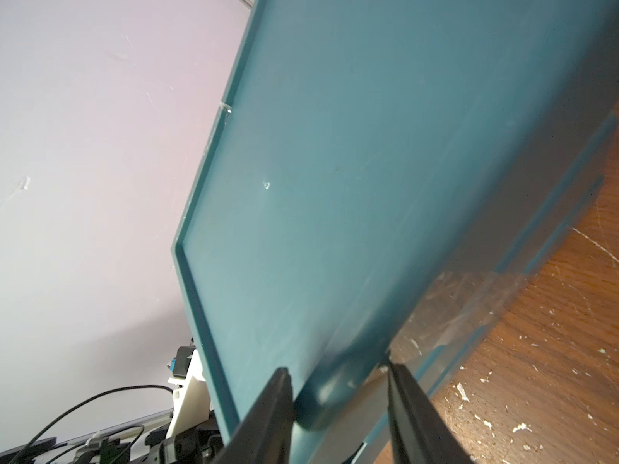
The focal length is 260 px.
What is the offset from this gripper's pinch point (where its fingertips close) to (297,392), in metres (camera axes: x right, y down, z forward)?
(-0.015, 0.004, 0.002)

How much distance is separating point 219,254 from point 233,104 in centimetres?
9.7

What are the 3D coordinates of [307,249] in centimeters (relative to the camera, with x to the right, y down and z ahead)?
(0.0, 0.7, 10.7)

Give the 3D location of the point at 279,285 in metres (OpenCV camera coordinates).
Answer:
(-0.013, 0.022, 0.118)

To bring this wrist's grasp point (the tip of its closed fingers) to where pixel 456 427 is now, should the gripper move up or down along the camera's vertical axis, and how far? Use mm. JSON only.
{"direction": "down", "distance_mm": 127}

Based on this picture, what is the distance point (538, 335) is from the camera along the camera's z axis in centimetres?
21.0

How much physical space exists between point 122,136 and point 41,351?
0.44 m

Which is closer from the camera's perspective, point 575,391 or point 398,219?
point 398,219

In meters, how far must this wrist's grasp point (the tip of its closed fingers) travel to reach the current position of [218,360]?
0.08

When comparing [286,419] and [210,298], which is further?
[210,298]

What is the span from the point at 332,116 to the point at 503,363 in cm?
25.8

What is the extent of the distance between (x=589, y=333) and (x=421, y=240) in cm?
23.5

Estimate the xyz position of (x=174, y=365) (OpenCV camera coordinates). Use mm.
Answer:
(-155, 145, 312)

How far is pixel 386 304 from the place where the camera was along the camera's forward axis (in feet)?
0.25

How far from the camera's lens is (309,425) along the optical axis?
0.09 m

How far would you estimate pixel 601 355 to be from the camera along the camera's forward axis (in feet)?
0.60

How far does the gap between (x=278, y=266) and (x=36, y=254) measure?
2.054 feet

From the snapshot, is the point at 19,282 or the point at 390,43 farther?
the point at 19,282

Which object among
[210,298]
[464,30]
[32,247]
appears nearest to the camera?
[464,30]

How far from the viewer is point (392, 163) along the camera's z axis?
0.259ft

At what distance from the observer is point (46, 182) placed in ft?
1.61

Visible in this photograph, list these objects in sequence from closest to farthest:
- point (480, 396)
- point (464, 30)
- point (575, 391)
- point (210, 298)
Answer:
point (464, 30), point (210, 298), point (575, 391), point (480, 396)

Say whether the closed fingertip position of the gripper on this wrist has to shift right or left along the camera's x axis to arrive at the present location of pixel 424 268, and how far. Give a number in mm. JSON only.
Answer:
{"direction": "right", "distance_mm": 21}

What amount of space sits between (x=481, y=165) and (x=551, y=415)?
0.26m

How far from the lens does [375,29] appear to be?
0.302 feet

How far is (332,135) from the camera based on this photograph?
0.10m

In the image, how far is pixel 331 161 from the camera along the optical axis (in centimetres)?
10.2
